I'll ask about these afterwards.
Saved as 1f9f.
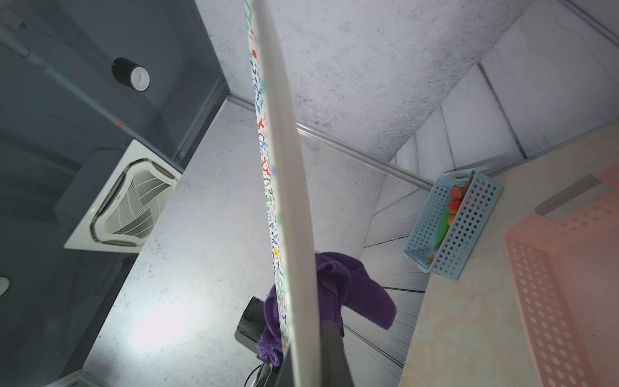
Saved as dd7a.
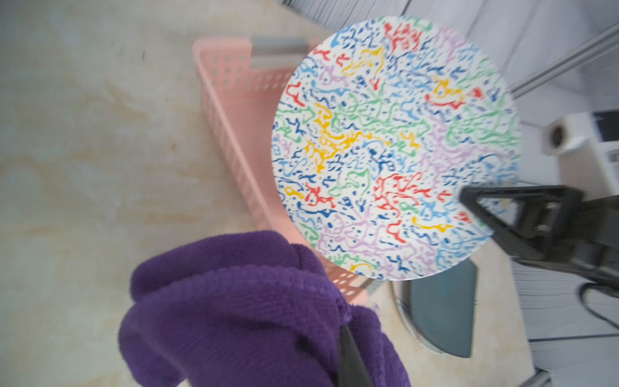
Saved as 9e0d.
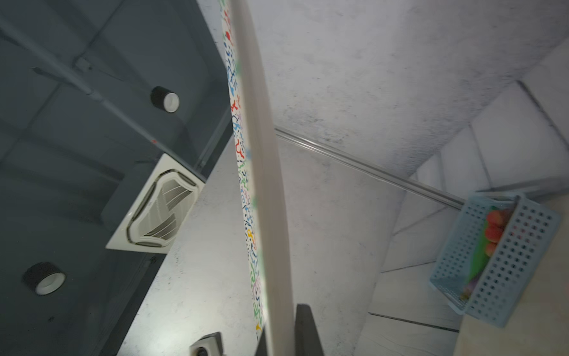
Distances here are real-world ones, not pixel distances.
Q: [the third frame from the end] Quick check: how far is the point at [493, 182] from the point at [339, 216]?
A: 42.2 cm.
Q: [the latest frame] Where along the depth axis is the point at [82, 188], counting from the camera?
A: 165.0 cm.
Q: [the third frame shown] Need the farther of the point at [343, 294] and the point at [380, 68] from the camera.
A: The point at [343, 294].
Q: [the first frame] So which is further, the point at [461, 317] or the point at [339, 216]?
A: The point at [339, 216].
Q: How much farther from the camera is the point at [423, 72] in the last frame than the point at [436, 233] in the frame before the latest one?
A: 20.8 cm.
